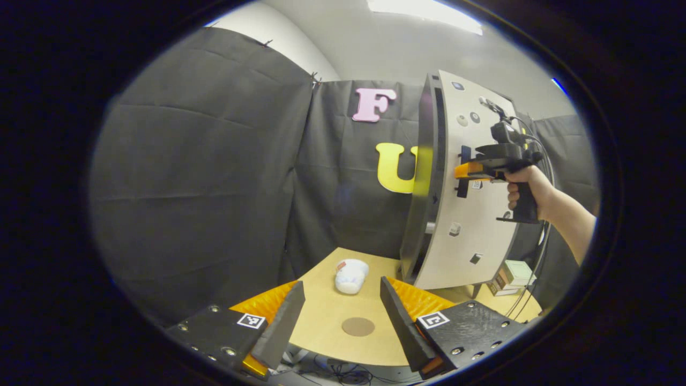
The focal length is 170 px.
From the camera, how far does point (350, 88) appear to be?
105.2 cm

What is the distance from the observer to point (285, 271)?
3.489 feet

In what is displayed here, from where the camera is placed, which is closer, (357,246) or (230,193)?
(230,193)

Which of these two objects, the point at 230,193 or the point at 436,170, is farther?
the point at 230,193

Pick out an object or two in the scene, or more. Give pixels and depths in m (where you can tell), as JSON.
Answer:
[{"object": "round brown coaster", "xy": [358, 326]}, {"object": "light wooden table", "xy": [321, 321], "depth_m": 0.390}, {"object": "grey cabinet", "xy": [461, 236]}, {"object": "white lidded tub", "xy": [350, 275], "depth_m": 0.570}]

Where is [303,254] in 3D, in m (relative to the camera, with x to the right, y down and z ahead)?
(-0.272, 0.468, 1.100)

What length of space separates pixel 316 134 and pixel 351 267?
0.926 meters

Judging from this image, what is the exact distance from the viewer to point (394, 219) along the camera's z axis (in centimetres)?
95.4

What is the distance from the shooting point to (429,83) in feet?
1.396

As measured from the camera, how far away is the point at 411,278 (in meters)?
0.486

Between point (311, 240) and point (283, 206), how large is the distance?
30.9cm

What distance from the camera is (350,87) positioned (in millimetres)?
1054

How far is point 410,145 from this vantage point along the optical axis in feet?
3.048

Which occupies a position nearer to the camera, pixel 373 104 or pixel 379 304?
pixel 379 304

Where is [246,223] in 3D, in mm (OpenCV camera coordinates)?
(-536, 176, 837)

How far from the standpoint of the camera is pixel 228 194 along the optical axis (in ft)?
2.409

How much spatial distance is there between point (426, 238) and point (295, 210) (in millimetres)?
843

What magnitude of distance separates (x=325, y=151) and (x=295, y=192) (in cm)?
35.4
